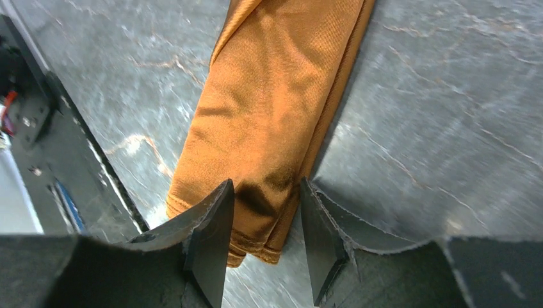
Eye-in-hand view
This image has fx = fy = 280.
### What is the Euclidean distance between the surface at (x=478, y=78) and the surface at (x=288, y=151)?
Around 3.6 in

### Please identify which of the surface at (x=478, y=78) and the surface at (x=132, y=40) is nearest the camera.
The surface at (x=478, y=78)

### I'd like to know which is nearer the camera: the surface at (x=70, y=24) or the surface at (x=288, y=151).
The surface at (x=288, y=151)

### Estimate the camera's range to the surface at (x=97, y=104).
Around 10.1 in

### nearer the camera? the surface at (x=186, y=247) or the surface at (x=121, y=194)
The surface at (x=186, y=247)

